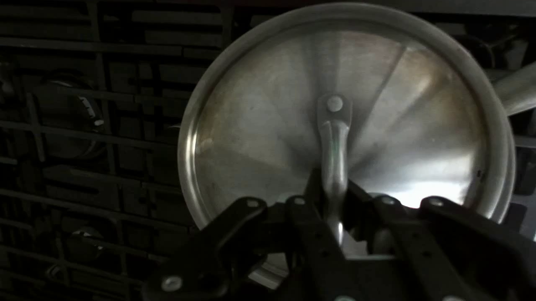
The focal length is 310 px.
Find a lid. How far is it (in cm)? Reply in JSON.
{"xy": [330, 49], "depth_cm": 17.6}
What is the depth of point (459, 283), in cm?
7.5
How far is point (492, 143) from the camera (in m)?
0.165
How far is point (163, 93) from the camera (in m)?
0.348
